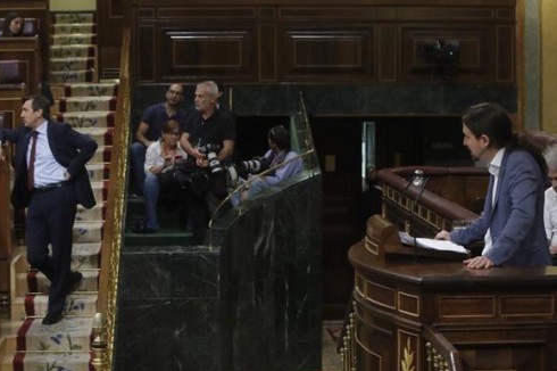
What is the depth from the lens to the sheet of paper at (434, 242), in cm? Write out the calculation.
Edges: (399, 237), (469, 251)
Actual size across the view ≈ 23.9 cm
Size in pixels = √((469 - 399)² + (251 - 237)²) = 71 px
Focal length ≈ 1240 px
Depth = focal length · actual size / size in pixels = 1240 · 23.9 / 71 = 417.4 cm
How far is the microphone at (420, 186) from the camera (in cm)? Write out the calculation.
Edges: (417, 168), (412, 247)
Actual size across the view ≈ 30.9 cm
Size in pixels = √((417 - 412)² + (247 - 168)²) = 79 px
Depth = focal length · actual size / size in pixels = 1240 · 30.9 / 79 = 485.0 cm
